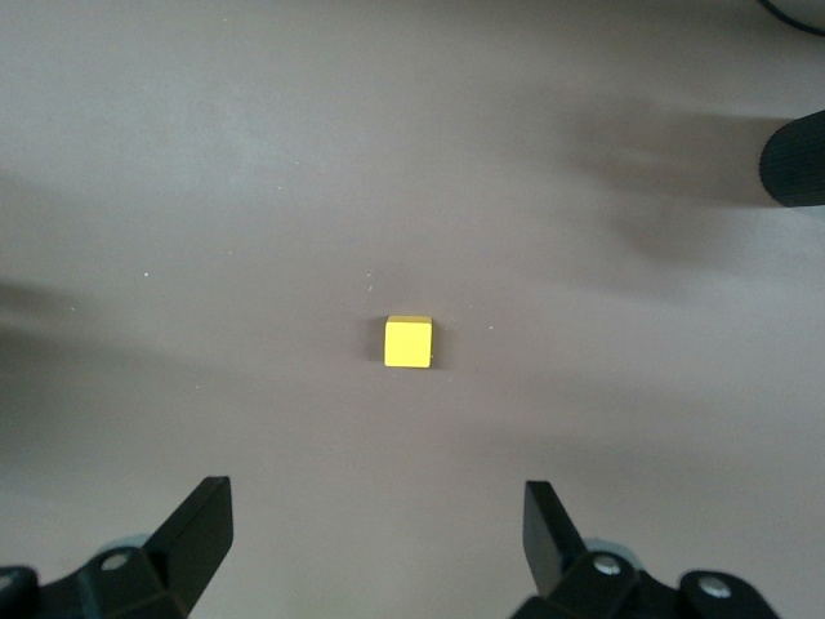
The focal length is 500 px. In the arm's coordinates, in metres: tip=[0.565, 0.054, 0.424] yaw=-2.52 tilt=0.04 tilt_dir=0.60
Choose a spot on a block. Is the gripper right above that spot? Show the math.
Block: pixel (409, 343)
Spot straight below the gripper: (415, 327)
Error right in the picture ≈ -0.006 m
Error up in the picture ≈ -0.018 m
Picture right, in the arm's axes = (cos(yaw), sin(yaw)) = (cos(-2.52), sin(-2.52)) = (-0.813, -0.582)
Picture up, in the arm's axes = (-sin(yaw), cos(yaw)) = (0.582, -0.813)
Move = error right × picture right + error up × picture up = -0.006 × (-0.813, -0.582) + (-0.018) × (0.582, -0.813) = (-0.006, 0.018) m
New position = tip + move = (0.565, 0.054) + (-0.006, 0.018) = (0.559, 0.072) m
Length of the move = √((-0.006)² + 0.018²) = 0.019 m
Lined up (within 0.02 m)? 0.019 < 0.02, so yes
